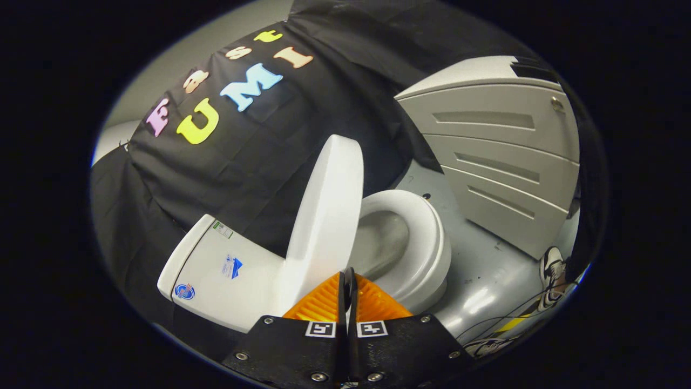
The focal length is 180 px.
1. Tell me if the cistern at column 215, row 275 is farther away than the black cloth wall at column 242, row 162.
No
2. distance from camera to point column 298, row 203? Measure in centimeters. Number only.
98.2
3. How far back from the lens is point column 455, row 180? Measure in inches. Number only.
17.0
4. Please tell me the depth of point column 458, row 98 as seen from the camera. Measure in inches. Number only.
7.5
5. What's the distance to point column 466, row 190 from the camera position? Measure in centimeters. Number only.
41.4
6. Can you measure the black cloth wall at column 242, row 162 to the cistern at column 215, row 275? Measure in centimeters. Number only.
78.0
